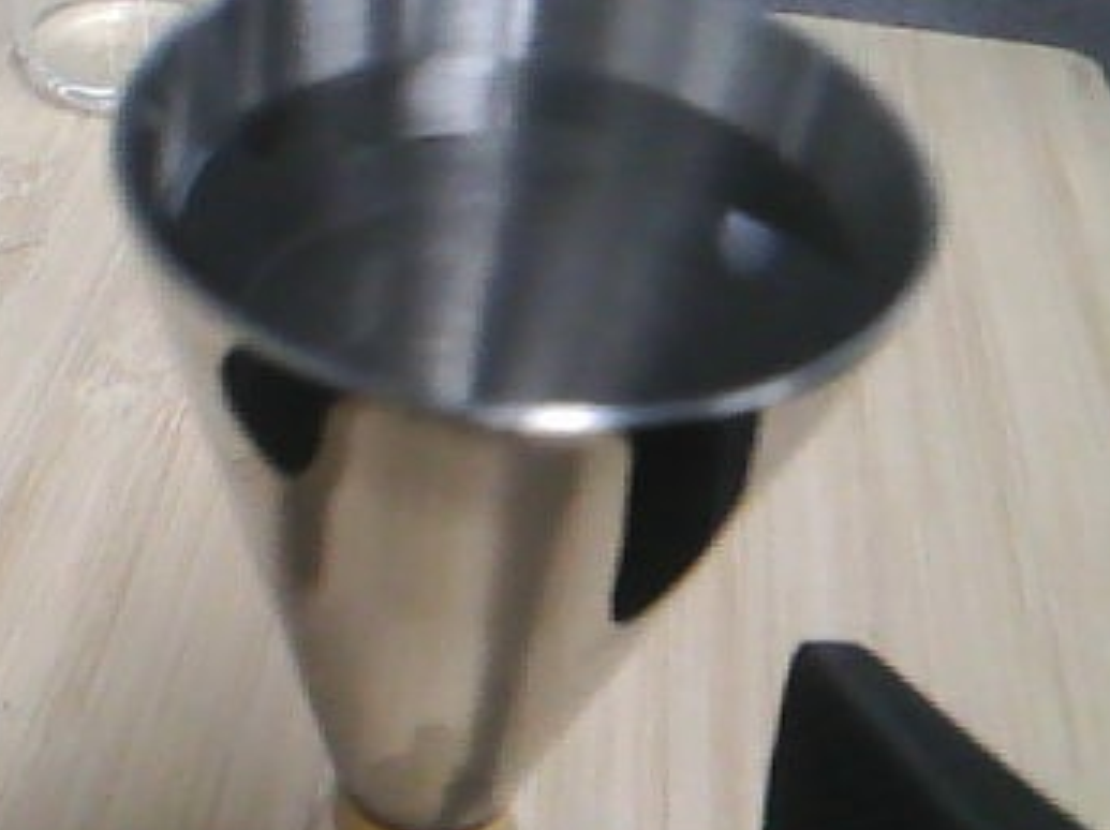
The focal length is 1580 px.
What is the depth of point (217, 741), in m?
0.19
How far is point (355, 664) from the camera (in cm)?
9.9
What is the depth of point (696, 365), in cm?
10.5
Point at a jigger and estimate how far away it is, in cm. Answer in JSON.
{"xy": [522, 230], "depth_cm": 11.2}
